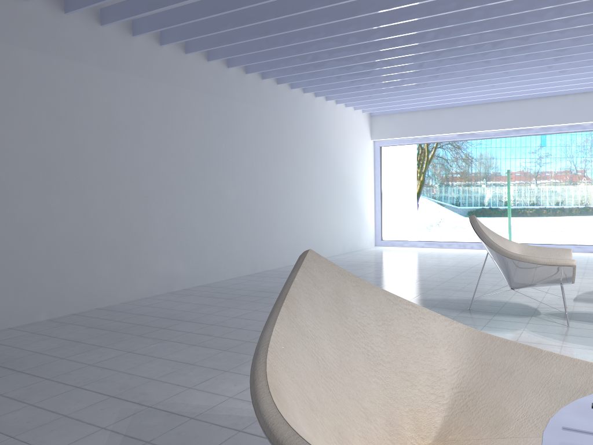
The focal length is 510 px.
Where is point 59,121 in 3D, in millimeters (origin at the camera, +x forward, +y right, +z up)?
(4148, -1915, 816)

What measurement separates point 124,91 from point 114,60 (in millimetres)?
278

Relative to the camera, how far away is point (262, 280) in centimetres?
583

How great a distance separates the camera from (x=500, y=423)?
51.9 inches

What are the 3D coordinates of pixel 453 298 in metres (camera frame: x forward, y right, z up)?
(4.60, 1.41, -0.68)

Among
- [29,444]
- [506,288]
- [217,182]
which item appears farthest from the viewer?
[217,182]

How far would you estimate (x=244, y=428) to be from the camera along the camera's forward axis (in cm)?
204

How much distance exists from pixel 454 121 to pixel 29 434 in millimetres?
8162

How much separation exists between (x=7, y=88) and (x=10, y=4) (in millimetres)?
625

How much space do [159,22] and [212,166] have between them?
167cm

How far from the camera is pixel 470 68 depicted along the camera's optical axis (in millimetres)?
6248

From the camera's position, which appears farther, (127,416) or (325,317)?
(127,416)

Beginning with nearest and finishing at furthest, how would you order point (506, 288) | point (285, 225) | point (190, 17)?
point (190, 17), point (506, 288), point (285, 225)

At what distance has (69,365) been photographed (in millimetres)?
2875

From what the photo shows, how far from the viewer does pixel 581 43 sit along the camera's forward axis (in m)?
5.33

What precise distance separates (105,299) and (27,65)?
2012 millimetres

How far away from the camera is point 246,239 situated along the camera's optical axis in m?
6.30

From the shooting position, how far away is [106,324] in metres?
3.86

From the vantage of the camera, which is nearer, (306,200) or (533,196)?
(306,200)

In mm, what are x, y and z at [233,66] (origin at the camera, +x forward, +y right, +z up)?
(5926, -725, 1794)

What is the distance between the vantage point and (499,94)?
8.06m

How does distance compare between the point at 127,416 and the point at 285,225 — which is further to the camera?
the point at 285,225

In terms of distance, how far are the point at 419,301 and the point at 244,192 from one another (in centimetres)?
268
